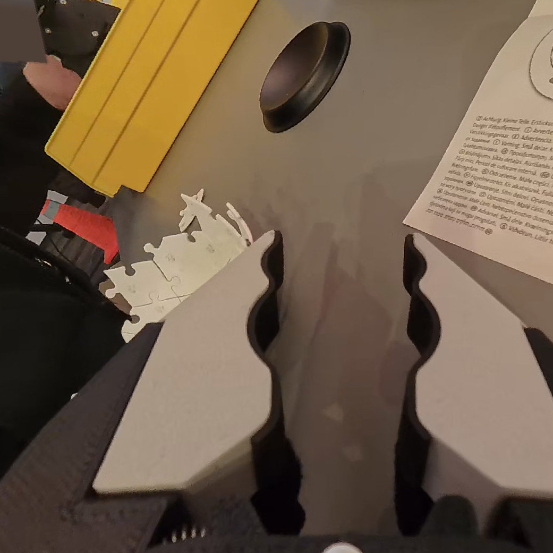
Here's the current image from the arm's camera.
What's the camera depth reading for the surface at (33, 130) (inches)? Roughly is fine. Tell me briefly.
It's 23 inches away.

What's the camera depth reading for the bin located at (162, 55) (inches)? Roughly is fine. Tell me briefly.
It's 18 inches away.

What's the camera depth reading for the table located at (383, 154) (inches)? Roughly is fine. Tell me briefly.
It's 8 inches away.

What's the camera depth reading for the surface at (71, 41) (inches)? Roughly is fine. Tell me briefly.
It's 19 inches away.

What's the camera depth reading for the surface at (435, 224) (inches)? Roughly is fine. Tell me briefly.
It's 7 inches away.

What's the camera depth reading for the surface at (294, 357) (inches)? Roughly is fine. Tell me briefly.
It's 8 inches away.

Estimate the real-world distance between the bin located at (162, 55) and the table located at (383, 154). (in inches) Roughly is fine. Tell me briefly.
roughly 14 inches

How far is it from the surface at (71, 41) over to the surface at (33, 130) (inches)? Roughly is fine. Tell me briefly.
~6 inches

